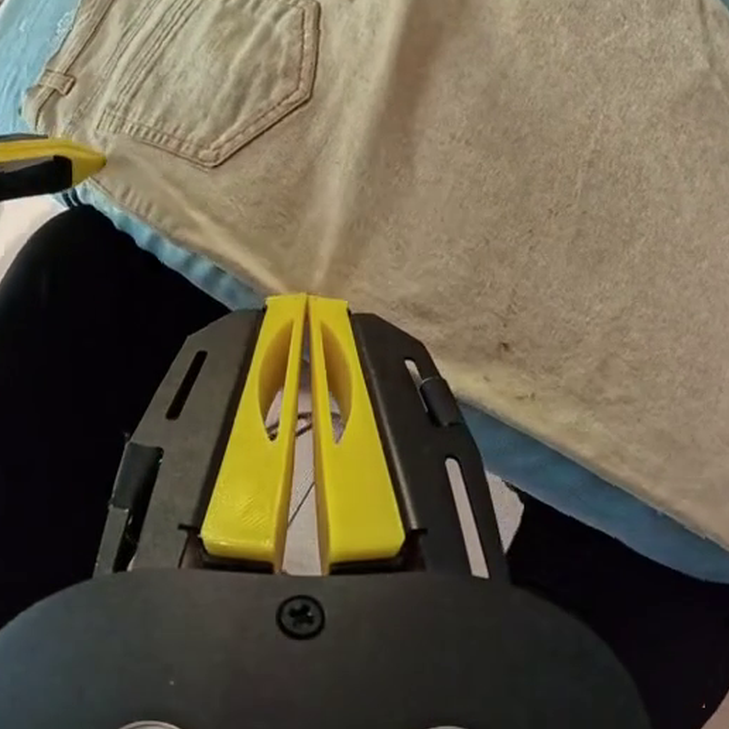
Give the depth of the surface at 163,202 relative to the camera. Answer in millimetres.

195

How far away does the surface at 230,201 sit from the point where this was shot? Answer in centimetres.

18.8

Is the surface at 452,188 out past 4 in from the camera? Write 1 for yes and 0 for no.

1

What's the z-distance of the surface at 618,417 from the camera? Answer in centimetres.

14.9

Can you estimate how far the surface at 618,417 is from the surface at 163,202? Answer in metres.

0.255

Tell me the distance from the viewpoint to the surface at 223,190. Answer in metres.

0.189

